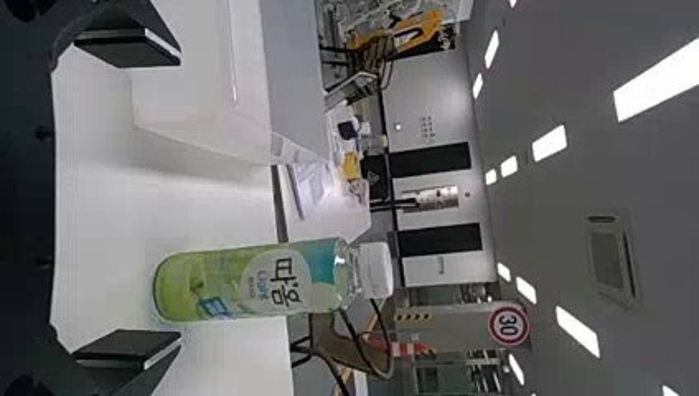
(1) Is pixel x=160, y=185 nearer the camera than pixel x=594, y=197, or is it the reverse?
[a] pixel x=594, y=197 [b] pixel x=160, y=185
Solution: b
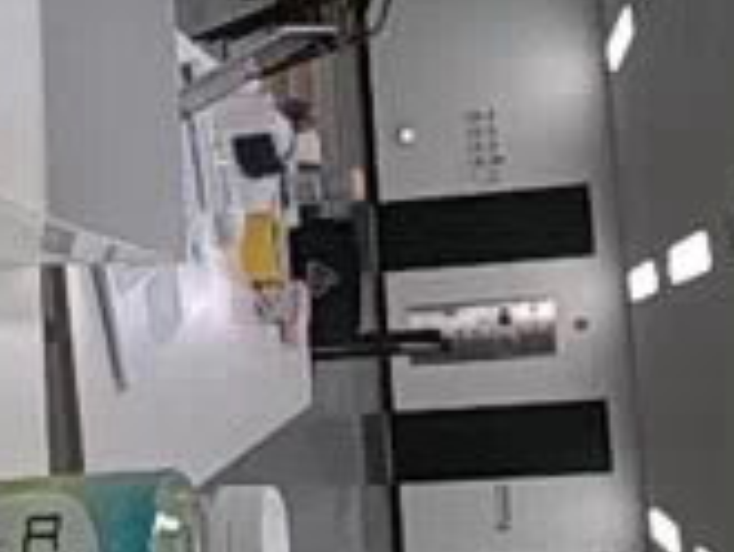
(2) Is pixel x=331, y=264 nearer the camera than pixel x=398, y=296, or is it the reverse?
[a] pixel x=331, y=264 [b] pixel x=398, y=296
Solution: a
